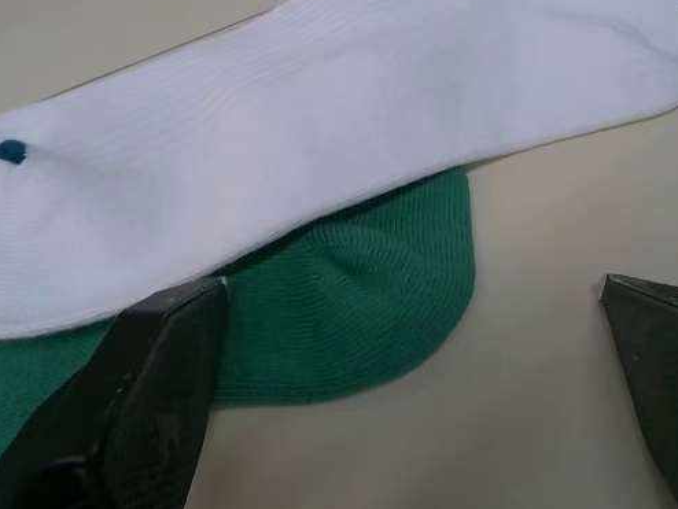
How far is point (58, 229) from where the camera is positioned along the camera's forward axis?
12.0cm

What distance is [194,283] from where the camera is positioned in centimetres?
10.3

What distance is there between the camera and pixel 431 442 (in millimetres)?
91

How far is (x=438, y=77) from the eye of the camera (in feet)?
0.438

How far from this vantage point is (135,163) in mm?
134

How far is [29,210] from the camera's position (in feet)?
0.408

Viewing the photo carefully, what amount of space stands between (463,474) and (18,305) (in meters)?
0.089

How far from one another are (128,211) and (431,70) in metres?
0.080

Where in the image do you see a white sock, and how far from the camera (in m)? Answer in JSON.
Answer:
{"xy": [313, 104], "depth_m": 0.134}

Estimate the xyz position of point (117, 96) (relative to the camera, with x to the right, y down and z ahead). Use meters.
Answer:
(-0.062, -0.044, 0.155)

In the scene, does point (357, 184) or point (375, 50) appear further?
point (375, 50)

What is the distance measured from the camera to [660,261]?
4.07 inches

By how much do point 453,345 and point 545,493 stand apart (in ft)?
0.093

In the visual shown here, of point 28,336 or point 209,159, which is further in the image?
point 209,159

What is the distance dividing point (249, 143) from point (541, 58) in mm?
75

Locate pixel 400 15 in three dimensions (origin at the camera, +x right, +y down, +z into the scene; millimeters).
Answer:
(17, -67, 151)

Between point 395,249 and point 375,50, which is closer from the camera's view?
point 395,249

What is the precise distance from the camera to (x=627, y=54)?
0.129 m
